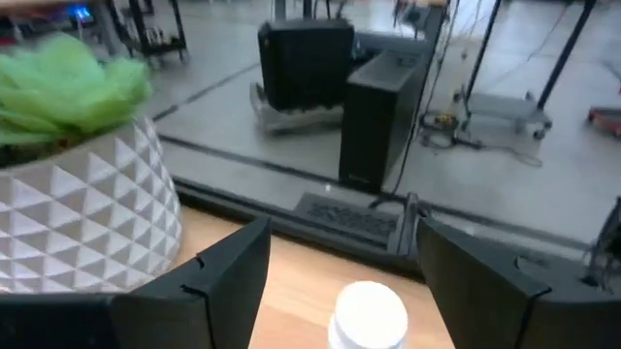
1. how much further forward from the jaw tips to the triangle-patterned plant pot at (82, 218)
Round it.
6 cm
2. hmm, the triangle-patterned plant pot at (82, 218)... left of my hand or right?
left
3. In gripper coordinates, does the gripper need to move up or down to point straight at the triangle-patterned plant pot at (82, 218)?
down
